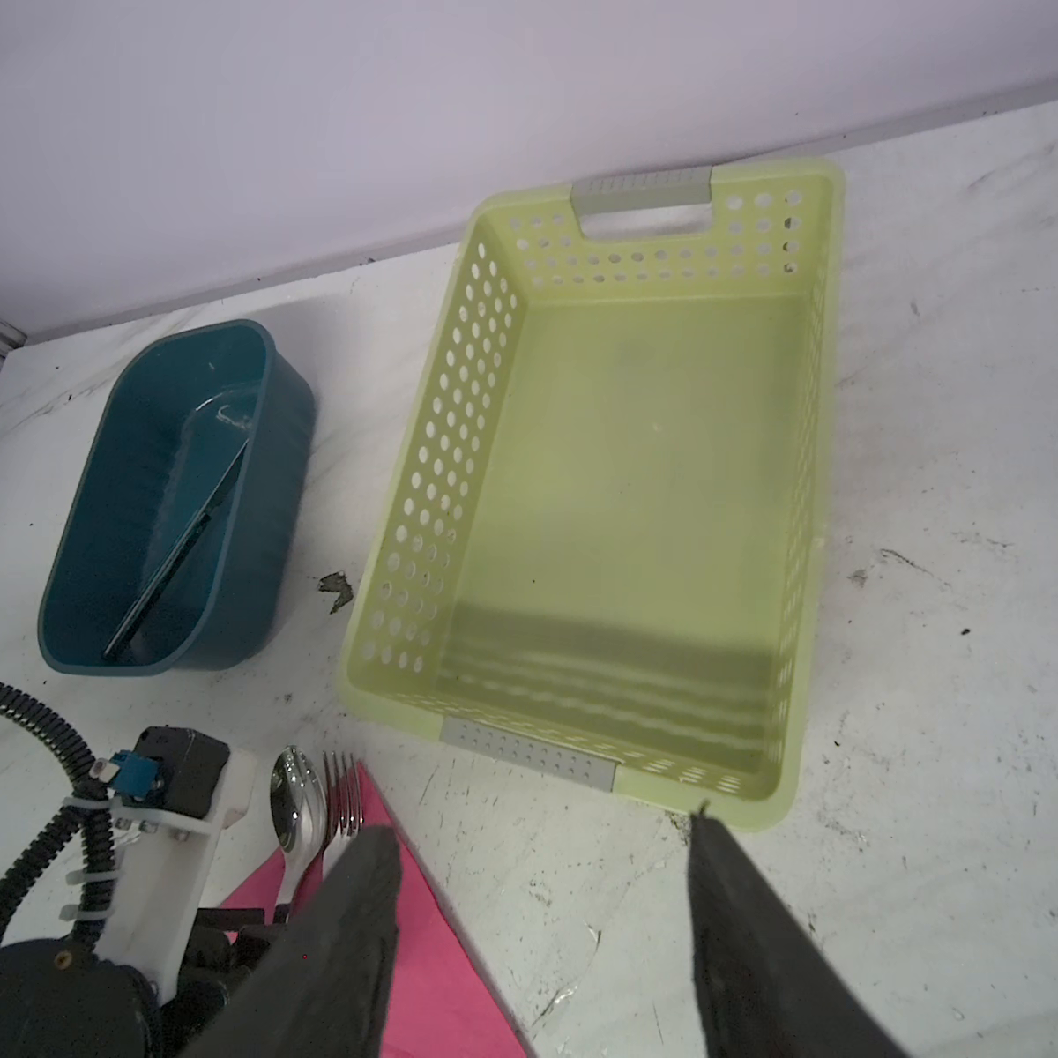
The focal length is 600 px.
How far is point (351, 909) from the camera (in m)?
0.074
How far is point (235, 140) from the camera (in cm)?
46.6
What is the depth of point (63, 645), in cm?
40.8
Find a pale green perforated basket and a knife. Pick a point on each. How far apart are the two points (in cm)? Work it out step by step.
Pale green perforated basket: at (429, 495), depth ≈ 34.5 cm
Knife: at (182, 549), depth ≈ 46.2 cm
Offset across the image ≈ 21.5 cm
Depth offset = 46.2 - 34.5 = 11.7 cm
Total distance = √(offset across the image² + depth offset²) = √(21.5² + 11.7²) = 24.5 cm
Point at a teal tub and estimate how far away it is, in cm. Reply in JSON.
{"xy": [284, 477], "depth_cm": 43.9}
